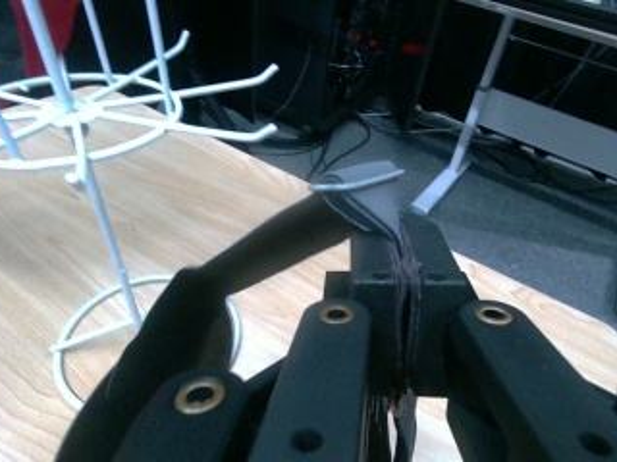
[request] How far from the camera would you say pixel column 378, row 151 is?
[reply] about 5.9 ft
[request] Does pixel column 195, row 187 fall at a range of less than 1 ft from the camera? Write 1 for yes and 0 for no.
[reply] 0
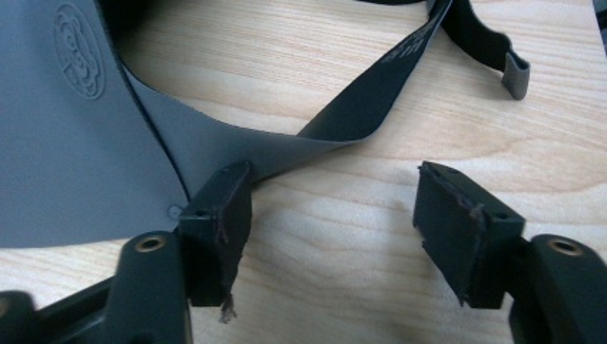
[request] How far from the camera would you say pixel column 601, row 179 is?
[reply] about 0.4 ft
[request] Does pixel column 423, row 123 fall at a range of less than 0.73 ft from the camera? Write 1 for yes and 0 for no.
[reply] 1
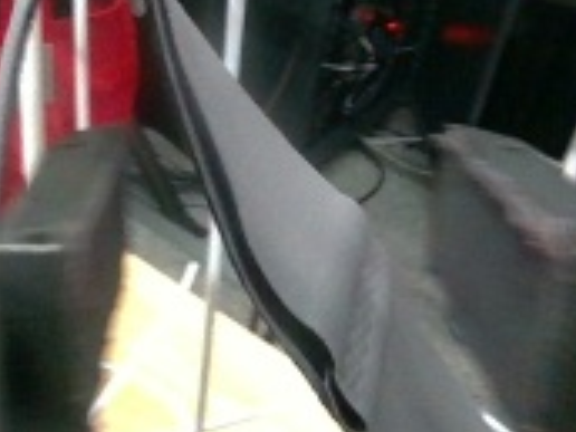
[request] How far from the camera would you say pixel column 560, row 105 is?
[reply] about 6.7 ft
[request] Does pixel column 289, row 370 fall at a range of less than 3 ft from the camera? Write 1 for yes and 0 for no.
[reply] 1
